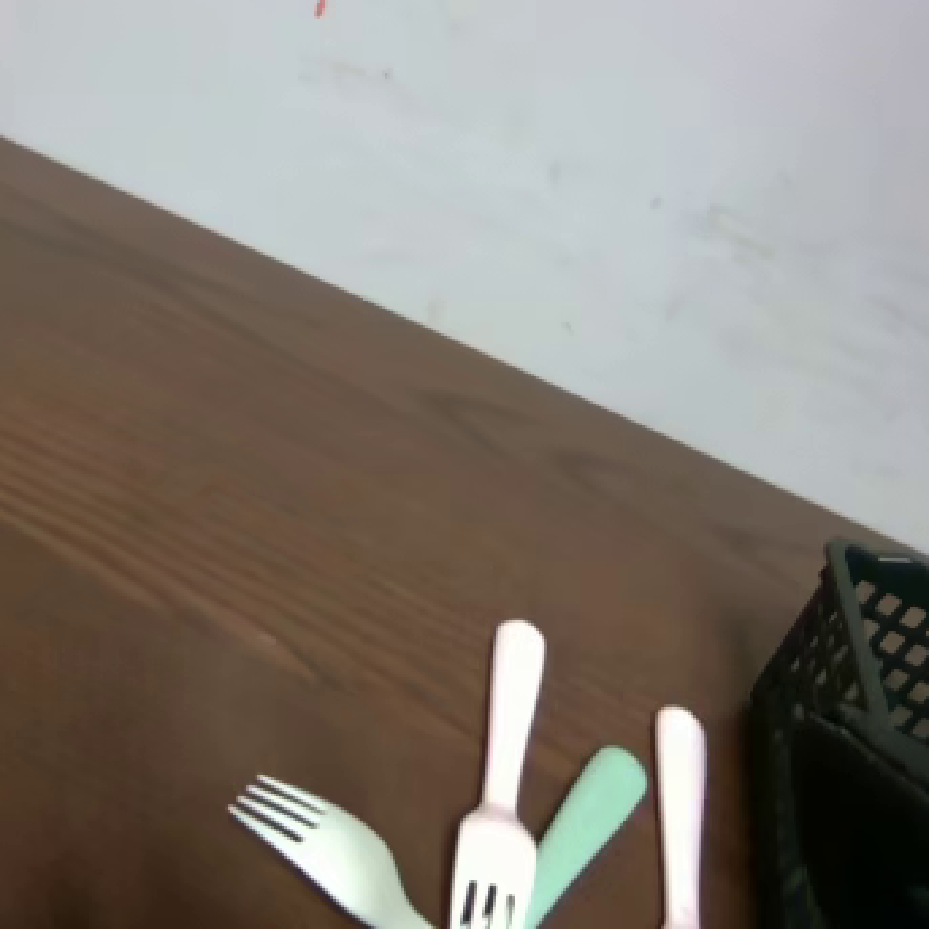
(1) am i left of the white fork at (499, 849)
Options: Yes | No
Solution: Yes
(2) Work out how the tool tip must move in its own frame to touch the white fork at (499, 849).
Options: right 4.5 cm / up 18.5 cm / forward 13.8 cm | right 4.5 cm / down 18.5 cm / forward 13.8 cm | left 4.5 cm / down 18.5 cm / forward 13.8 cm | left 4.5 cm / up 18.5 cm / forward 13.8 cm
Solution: right 4.5 cm / down 18.5 cm / forward 13.8 cm
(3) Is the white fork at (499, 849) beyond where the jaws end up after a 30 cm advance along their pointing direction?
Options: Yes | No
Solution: No
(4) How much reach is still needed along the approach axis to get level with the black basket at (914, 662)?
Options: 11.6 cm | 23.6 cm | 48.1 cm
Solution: 23.6 cm
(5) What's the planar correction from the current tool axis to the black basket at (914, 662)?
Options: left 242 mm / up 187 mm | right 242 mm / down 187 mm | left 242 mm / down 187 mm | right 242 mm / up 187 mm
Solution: right 242 mm / down 187 mm
